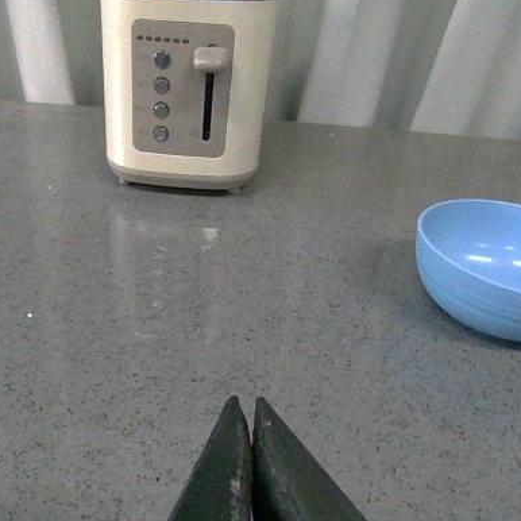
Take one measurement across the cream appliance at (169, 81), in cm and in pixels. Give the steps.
Actual size ~ 14.1 cm
Edges: (104, 81), (266, 81)
Apparent size = 266 - 104 = 162 px
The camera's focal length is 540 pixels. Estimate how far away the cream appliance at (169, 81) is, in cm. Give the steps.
Distance = focal length * actual size / apparent size = 540 * 14.1 / 162 = 47.0 cm
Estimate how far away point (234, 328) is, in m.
0.357
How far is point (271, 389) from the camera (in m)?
0.310
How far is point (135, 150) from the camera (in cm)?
49.9
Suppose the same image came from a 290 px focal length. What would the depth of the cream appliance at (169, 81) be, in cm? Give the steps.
Distance = focal length * actual size / apparent size = 290 * 14.1 / 162 = 25.2 cm
